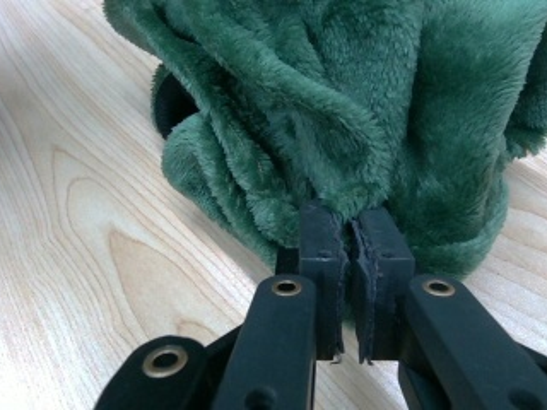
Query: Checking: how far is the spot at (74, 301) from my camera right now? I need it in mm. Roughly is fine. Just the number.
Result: 156
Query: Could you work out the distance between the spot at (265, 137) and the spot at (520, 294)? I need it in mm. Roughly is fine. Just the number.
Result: 101
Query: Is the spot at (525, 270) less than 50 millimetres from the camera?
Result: no
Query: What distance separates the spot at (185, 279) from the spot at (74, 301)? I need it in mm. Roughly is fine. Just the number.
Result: 46
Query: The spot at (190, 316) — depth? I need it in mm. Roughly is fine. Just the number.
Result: 142
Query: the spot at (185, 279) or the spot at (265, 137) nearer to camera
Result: spot at (265, 137)
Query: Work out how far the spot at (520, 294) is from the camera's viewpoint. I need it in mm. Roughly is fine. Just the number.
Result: 119
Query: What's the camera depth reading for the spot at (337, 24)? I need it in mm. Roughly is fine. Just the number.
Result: 85
